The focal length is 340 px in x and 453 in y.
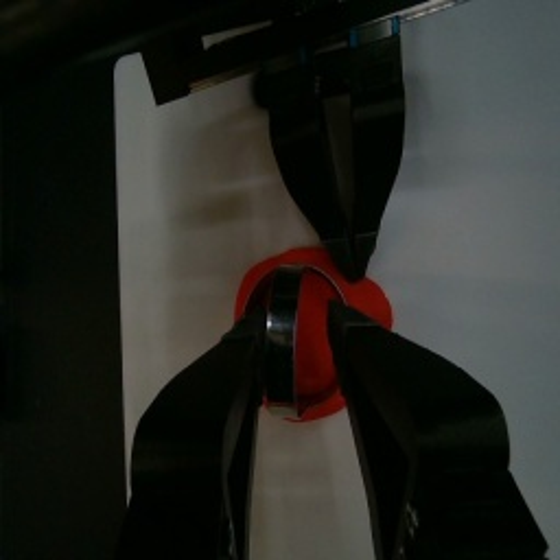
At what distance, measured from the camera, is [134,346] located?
212 mm

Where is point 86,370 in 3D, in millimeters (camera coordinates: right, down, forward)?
(-130, 46, 230)

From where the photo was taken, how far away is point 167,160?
0.214 m

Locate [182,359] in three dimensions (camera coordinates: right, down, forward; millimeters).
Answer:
(-57, 36, 205)

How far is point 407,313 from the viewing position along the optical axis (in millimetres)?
180

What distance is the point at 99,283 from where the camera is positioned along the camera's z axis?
0.230 metres

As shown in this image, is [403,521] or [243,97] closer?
[403,521]

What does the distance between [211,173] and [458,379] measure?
166 millimetres

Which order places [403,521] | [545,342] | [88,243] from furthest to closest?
[88,243] → [545,342] → [403,521]

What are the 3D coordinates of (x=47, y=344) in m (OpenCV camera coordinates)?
(-0.162, 0.034, 0.238)

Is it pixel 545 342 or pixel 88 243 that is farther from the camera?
pixel 88 243

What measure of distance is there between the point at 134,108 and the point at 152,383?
133 millimetres

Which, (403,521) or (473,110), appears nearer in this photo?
(403,521)

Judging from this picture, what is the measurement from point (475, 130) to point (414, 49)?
0.047 m

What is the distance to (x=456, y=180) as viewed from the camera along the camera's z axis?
7.02 inches

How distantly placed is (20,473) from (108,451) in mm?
72

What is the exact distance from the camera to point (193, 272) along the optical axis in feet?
0.678

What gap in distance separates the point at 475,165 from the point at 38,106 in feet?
0.957

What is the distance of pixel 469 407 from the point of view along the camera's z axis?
0.072m

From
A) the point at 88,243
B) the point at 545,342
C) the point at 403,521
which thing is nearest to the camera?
the point at 403,521

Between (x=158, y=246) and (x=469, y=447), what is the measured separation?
186 millimetres

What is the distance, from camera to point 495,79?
0.177 m

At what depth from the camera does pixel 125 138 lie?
22.1 cm
